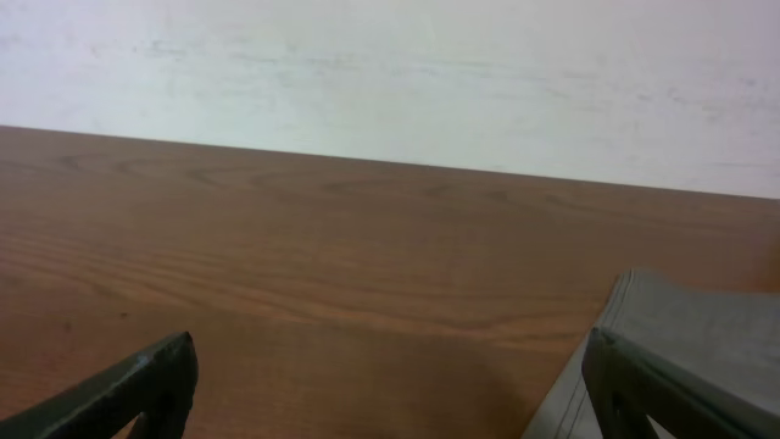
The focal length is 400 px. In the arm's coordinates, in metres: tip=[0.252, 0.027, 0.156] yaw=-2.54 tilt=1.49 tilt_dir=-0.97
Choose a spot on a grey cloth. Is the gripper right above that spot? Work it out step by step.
Grey cloth: at (711, 329)
Spot straight below the gripper: below the image
Error right in the image ≈ 0.287 m
Error up in the image ≈ 0.185 m
Image right, in the arm's axes = (cos(yaw), sin(yaw)) = (cos(-2.54), sin(-2.54)) = (-0.824, -0.566)
Image up, in the arm's axes = (-sin(yaw), cos(yaw)) = (0.566, -0.824)
Move = error right · image right + error up · image up = 0.287 · (-0.824, -0.566) + 0.185 · (0.566, -0.824) = (-0.132, -0.315) m
Goal = tip + move = (0.252, 0.027) + (-0.132, -0.315) = (0.120, -0.288) m
Length of the move = √((-0.132)² + (-0.315)²) = 0.342 m
Lined up (within 0.02 m)? 0.342 ≥ 0.02, so no
